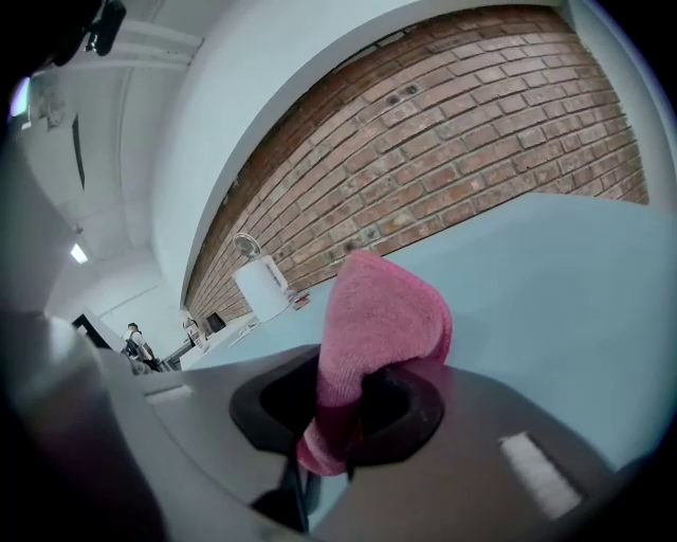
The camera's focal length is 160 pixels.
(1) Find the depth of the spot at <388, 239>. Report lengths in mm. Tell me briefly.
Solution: Depth: 511 millimeters.
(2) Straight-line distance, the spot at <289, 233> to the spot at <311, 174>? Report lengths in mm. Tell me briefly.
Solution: approx 266 millimeters
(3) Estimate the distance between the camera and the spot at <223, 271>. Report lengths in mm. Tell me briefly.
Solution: It's about 1076 millimeters away.
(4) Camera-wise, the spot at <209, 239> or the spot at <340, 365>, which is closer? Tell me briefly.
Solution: The spot at <340, 365> is nearer.
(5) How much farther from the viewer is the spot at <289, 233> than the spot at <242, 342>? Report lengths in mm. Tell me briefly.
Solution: The spot at <289, 233> sits 228 millimeters further back.
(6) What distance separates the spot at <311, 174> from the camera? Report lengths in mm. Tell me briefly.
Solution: 540 millimeters.
